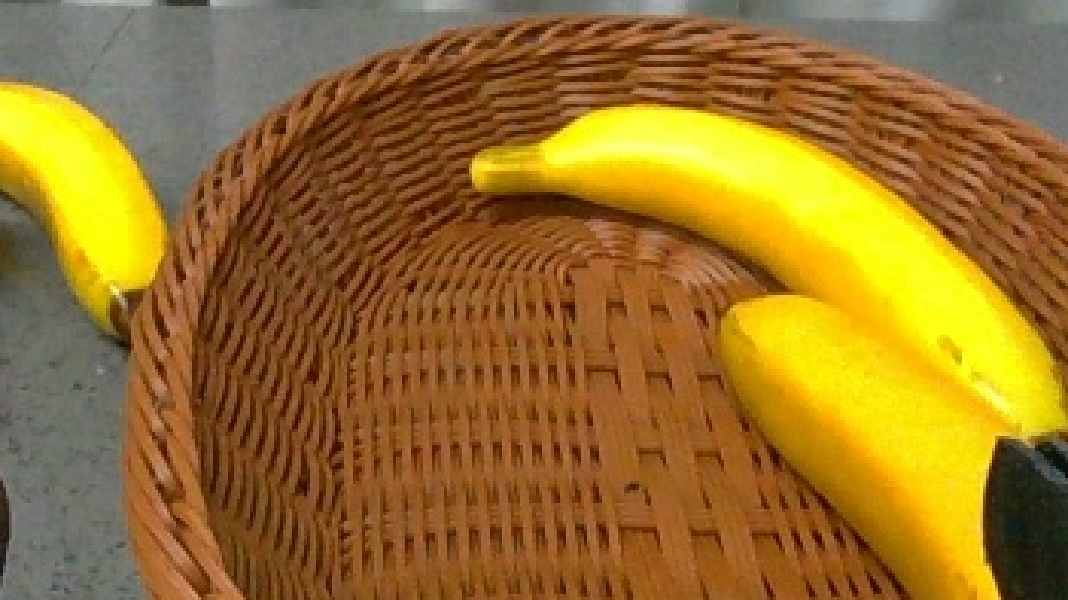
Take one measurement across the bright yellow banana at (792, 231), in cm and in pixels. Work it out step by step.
True size ~ 15.7 cm
Endpoints: (561, 128), (1045, 344)
Size in the image = sqrt((1045 - 561)**2 + (344 - 128)**2) = 530 px
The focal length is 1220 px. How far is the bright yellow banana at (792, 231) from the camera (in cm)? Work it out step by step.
Distance from the camera = focal length * true size / size in the image = 1220 * 15.7 / 530 = 36.1 cm
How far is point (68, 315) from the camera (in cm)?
39.2
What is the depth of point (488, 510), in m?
0.302
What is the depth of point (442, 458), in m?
0.318
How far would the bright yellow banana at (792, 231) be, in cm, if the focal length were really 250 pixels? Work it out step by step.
Distance from the camera = focal length * true size / size in the image = 250 * 15.7 / 530 = 7.4 cm
